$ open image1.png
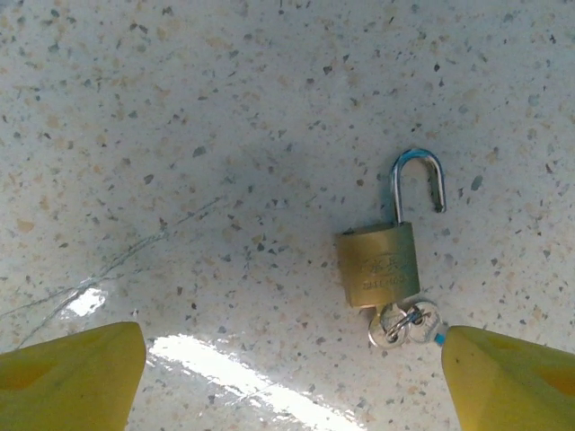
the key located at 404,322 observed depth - 12.5 centimeters
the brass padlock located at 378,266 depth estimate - 11.0 centimeters
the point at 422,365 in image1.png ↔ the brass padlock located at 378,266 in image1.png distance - 4.8 centimeters
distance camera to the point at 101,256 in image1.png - 11.6 centimeters
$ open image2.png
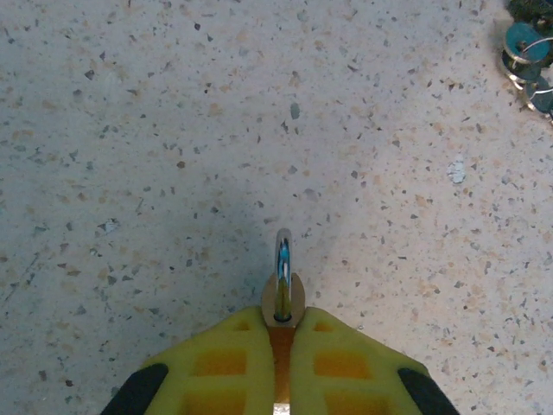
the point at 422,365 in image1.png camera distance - 12.8 centimeters
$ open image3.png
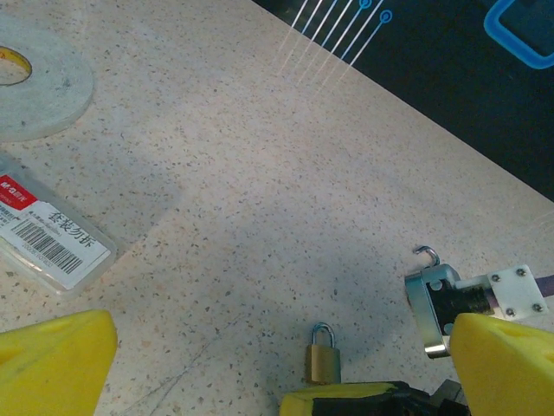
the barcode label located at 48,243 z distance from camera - 18.5 centimeters
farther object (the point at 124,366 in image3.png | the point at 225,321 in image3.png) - the point at 225,321 in image3.png
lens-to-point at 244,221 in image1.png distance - 11.8 centimeters
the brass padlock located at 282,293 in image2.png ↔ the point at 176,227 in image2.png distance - 4.2 centimeters
